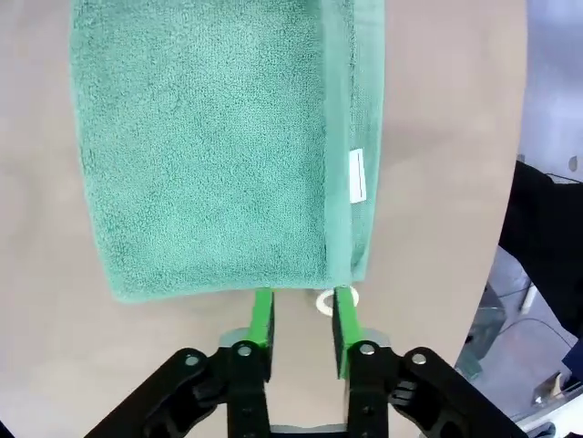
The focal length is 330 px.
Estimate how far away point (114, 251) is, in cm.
19.4
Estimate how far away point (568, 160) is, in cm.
118.4
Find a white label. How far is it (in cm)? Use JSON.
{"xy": [357, 176], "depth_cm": 19.1}
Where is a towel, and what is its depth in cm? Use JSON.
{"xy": [210, 155], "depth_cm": 17.8}
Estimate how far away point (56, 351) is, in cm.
22.5
